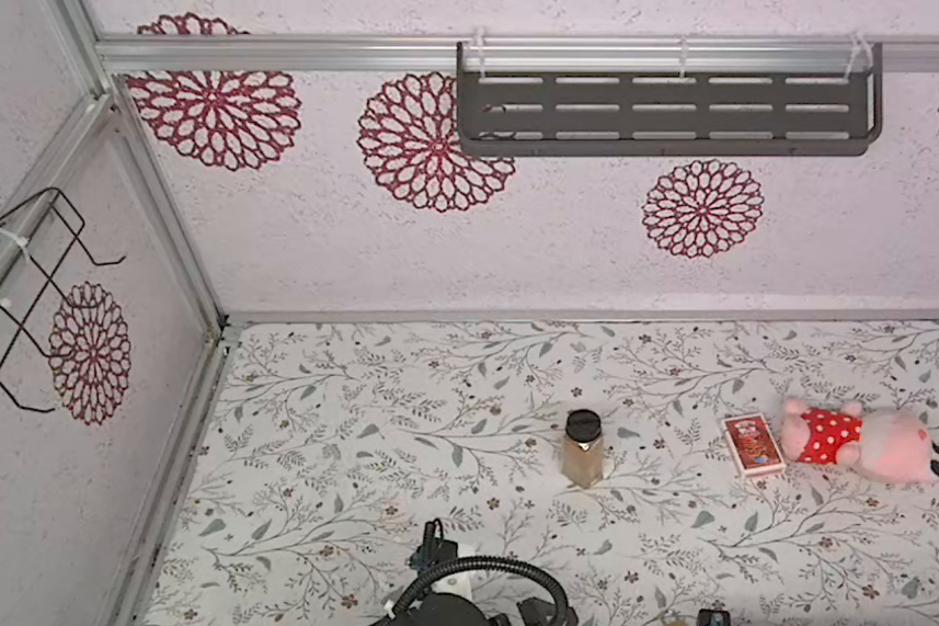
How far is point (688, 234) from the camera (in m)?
1.185
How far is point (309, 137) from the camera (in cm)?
104.9
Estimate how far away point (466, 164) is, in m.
1.089
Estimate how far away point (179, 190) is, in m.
1.098
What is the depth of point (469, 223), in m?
1.152
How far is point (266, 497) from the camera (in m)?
1.034
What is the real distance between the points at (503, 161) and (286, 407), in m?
0.449
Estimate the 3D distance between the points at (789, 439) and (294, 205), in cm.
73.6
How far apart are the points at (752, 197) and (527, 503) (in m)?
0.522
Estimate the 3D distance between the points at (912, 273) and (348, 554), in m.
0.911
